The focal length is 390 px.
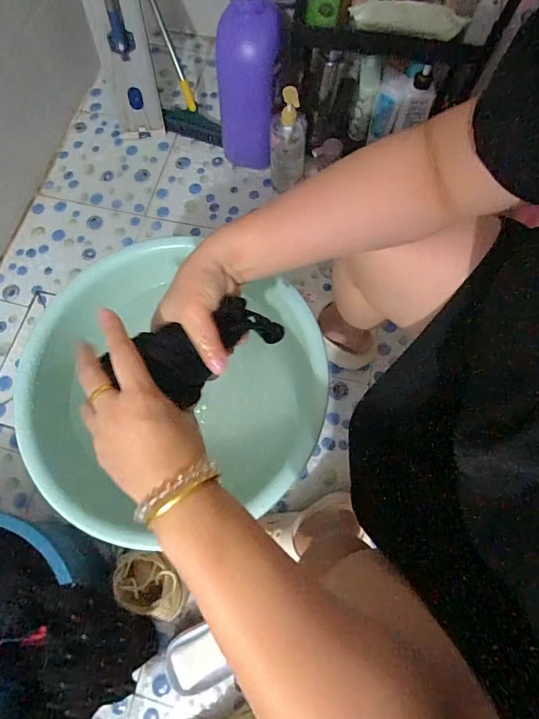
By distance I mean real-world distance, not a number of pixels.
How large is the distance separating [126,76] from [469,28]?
2.345ft

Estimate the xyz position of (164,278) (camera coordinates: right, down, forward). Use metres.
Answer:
(-0.144, -0.115, 0.501)

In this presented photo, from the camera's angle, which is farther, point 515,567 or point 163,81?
point 163,81

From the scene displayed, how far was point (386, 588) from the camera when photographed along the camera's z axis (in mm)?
314

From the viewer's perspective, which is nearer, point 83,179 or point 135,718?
point 135,718

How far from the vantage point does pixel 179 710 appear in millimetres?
669

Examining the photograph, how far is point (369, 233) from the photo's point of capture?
0.318m

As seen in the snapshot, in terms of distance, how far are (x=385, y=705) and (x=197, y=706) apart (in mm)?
613

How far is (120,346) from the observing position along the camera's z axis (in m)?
0.274

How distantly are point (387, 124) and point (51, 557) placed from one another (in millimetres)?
1066

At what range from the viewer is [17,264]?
868 mm

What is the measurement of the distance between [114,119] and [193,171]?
25.0cm

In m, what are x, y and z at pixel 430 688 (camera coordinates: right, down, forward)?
(0.088, 0.180, 0.246)

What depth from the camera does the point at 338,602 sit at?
0.853ft

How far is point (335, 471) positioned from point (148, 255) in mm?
528

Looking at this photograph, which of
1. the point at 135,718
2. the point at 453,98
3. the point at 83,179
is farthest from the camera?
the point at 83,179

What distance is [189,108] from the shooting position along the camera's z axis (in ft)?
3.033

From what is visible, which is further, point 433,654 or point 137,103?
point 137,103

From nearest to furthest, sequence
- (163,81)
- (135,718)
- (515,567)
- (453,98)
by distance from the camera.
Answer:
1. (515,567)
2. (135,718)
3. (453,98)
4. (163,81)

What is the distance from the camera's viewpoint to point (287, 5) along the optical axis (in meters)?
0.734

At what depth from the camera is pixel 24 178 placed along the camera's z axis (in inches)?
35.05

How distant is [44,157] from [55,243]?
0.251 meters

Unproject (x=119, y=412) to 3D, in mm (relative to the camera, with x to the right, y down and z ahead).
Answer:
(-104, 31, 259)
